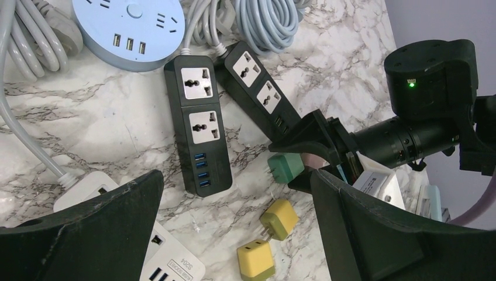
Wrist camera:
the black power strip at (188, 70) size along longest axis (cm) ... 15.7
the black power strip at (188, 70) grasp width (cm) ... 5.5
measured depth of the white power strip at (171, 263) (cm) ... 25.6
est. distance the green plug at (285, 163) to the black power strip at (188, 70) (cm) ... 18.5
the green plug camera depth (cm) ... 36.8
